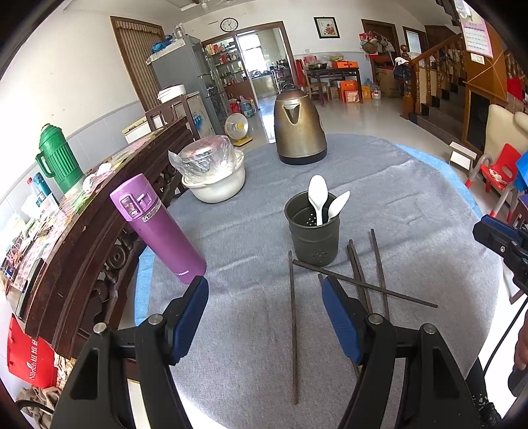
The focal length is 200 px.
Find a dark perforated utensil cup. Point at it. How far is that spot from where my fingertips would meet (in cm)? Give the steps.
Where the fingertips would meet: at (263, 279), depth ≈ 13.1 cm
Dark perforated utensil cup: at (313, 231), depth ≈ 26.3 cm
Ahead = object depth − fingertip depth = 26.3 − 13.1 = 13.2 cm
Right of the fingertips ≈ 6.6 cm
Down from the fingertips ≈ -2.8 cm
Straight-line distance = √(ahead² + right² + down²) = √(13.2² + 6.6² + (-2.8)²) = 15.0 cm
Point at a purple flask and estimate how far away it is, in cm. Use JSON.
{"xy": [158, 228], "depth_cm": 27.8}
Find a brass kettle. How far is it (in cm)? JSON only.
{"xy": [299, 129], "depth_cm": 50.2}
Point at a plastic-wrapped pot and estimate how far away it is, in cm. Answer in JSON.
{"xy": [214, 172], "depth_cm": 46.7}
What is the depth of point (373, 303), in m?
0.250
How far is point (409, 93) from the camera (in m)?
1.914
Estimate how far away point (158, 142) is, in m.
0.603
